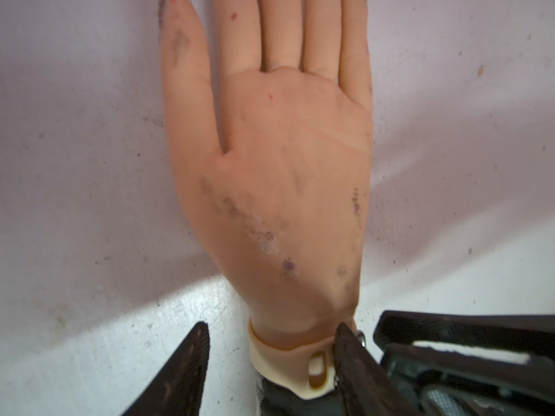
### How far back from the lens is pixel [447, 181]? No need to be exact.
Approx. 0.18 metres

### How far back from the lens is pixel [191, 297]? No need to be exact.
Approx. 0.12 metres

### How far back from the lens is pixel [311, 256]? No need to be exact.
Approx. 0.09 metres

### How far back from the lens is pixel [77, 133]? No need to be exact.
Approx. 0.08 metres

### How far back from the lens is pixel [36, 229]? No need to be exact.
Approx. 0.08 metres

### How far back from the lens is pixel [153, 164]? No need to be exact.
Approx. 0.10 metres

